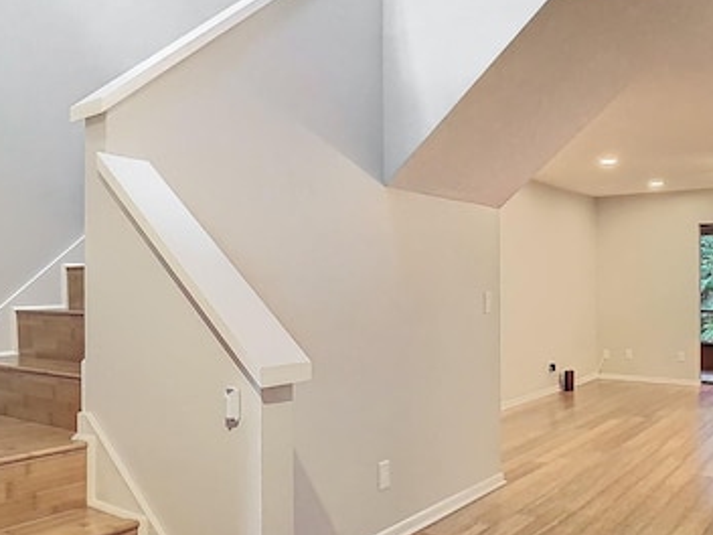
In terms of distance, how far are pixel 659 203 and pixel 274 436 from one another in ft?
27.1

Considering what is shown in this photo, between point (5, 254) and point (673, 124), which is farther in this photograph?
point (673, 124)

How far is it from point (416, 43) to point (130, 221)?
1712 mm

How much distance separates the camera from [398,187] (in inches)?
129

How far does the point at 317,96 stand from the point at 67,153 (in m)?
1.45

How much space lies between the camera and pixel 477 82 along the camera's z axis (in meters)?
2.88

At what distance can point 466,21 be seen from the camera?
2897 mm

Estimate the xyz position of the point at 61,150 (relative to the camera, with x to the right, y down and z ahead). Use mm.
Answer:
(-1476, -580, 3477)

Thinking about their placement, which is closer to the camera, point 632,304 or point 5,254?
point 5,254

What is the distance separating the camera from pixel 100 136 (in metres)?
2.14

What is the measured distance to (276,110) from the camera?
2674 millimetres

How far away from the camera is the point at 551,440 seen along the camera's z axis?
5.30 metres

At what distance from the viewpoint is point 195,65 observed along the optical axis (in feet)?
7.78

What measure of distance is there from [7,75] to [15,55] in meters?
0.11

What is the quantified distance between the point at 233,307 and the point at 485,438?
2625 mm

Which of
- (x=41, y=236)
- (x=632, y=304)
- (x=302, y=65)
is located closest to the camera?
(x=302, y=65)

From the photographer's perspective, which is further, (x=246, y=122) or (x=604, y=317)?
(x=604, y=317)

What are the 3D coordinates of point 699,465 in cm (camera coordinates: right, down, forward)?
(244, 140, 454)

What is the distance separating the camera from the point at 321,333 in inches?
111

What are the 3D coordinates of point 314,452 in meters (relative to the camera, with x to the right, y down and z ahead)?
(-0.17, 0.79, 2.79)

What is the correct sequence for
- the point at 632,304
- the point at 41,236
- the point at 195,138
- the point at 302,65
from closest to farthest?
the point at 195,138 → the point at 302,65 → the point at 41,236 → the point at 632,304

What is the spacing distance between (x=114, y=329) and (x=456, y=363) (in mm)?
2079

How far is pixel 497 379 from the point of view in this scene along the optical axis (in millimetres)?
4088
